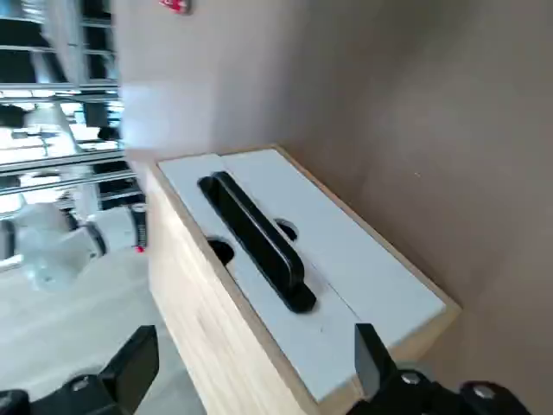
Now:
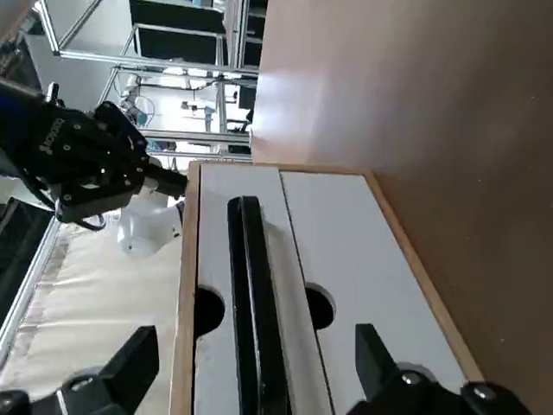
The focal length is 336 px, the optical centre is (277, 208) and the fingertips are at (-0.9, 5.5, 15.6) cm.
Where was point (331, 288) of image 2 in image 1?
[289, 217]
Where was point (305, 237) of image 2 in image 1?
[257, 194]
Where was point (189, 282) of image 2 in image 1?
[200, 236]
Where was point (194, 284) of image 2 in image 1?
[204, 237]
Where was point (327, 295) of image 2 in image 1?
[286, 223]
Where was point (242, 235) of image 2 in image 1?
[227, 196]
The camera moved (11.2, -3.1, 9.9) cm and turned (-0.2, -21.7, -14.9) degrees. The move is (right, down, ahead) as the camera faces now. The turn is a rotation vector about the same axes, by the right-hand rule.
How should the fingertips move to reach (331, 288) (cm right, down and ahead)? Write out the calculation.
Match in image 1: (289, 217)
Lens distortion: small
Without the rotation = (289, 217) rotated by (0.2, 21.7, 14.9) degrees = (420, 237)
Parallax in x = 420 - 331 = 89 px
Pixels from centre = 420 - 277 = 143 px
Depth = (focal length · move right - pixels from centre · move ahead) / parallax = (336 · 11.2 - 143 · 9.9) / 89 = (3763.2 - 1415.7) / 89 = 2347.5 / 89 = 26.4 cm
Right of the camera = (x - centre x) · depth / focal length = (331 - 277) · 26.4 / 336 = 4.2 cm
Down from the camera = (y - centre y) · depth / focal length = (288 - 208) · 26.4 / 336 = 6.3 cm
Offset = (right, down, depth) - fingertips = (4.2, 6.3, 26.4) - (-0.9, 5.5, 15.6) = (5.1, 0.8, 10.8) cm
If I closed now, would that point be between the fingertips? no
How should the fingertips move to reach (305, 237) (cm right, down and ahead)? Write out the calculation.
Match in image 1: (257, 194)
Lens distortion: small
Without the rotation = (257, 194) rotated by (0.2, 21.7, 14.9) degrees = (391, 204)
Parallax in x = 391 - 305 = 86 px
Pixels from centre = 391 - 277 = 114 px
Depth = (focal length · move right - pixels from centre · move ahead) / parallax = (336 · 11.2 - 114 · 9.9) / 86 = (3763.2 - 1128.6) / 86 = 2634.6 / 86 = 30.6 cm
Right of the camera = (x - centre x) · depth / focal length = (305 - 277) · 30.6 / 336 = 2.6 cm
Down from the camera = (y - centre y) · depth / focal length = (237 - 208) · 30.6 / 336 = 2.6 cm
Offset = (right, down, depth) - fingertips = (2.6, 2.6, 30.6) - (-0.9, 5.5, 15.6) = (3.5, -2.9, 15.0) cm
If I closed now, would that point be between the fingertips? no
